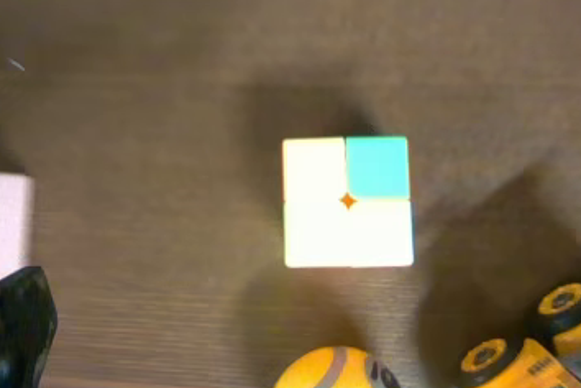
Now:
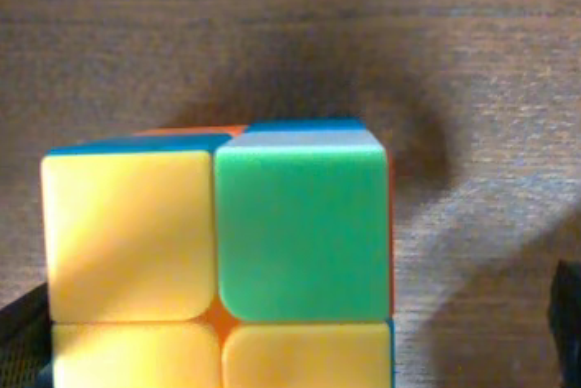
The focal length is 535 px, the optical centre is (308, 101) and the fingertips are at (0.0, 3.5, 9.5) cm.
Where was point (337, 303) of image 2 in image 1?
[391, 192]
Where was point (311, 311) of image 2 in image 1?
[381, 195]
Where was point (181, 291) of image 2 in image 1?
[334, 188]
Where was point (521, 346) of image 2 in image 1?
[476, 259]
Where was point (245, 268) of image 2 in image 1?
[357, 180]
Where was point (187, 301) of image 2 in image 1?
[337, 193]
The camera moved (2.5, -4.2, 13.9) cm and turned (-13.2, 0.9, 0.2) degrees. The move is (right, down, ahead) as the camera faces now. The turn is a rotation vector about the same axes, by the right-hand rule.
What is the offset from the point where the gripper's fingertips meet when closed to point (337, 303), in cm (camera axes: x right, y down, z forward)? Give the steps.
Same point in image 1: (391, 192)
Lens distortion: small
With the camera's turn undone = (391, 192) rotated by (13.2, -0.9, -0.2) degrees = (382, 68)
Parallax in y = 68 − 303 = -235 px
Pixels from centre = 68 − 101 = -33 px
Depth = (focal length × move down − pixels from centre × move ahead) / parallax = (535 × (-4.2) − (-33) × 13.9) / (-235) = (-2247 − (-458.7)) / (-235) = -1788.3 / (-235) = 7.6 cm
Right of the camera = (x − centre x) × depth / focal length = (337 − 308) × 7.6 / 535 = 0.4 cm
Down from the camera = (y − centre y) × depth / focal length = (303 − 101) × 7.6 / 535 = 2.9 cm
Offset = (right, down, depth) − fingertips = (0.4, 2.9, 7.6) − (0.0, 3.5, 9.5) = (0.4, -0.6, -1.9) cm
Between the fingers? maybe
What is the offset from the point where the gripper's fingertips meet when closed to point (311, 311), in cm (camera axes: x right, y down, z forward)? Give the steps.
Same point in image 1: (381, 195)
Lens distortion: small
With the camera's turn undone = (381, 195) rotated by (13.2, -0.9, -0.2) degrees = (372, 70)
Parallax in y = 70 − 311 = -241 px
Pixels from centre = 70 − 101 = -31 px
Depth = (focal length × move down − pixels from centre × move ahead) / parallax = (535 × (-4.2) − (-31) × 13.9) / (-241) = (-2247 − (-430.9)) / (-241) = -1816.1 / (-241) = 7.5 cm
Right of the camera = (x − centre x) × depth / focal length = (311 − 308) × 7.5 / 535 = 0.0 cm
Down from the camera = (y − centre y) × depth / focal length = (311 − 101) × 7.5 / 535 = 2.9 cm
Offset = (right, down, depth) − fingertips = (0.0, 2.9, 7.5) − (0.0, 3.5, 9.5) = (0.0, -0.6, -2.0) cm
Between the fingers? maybe
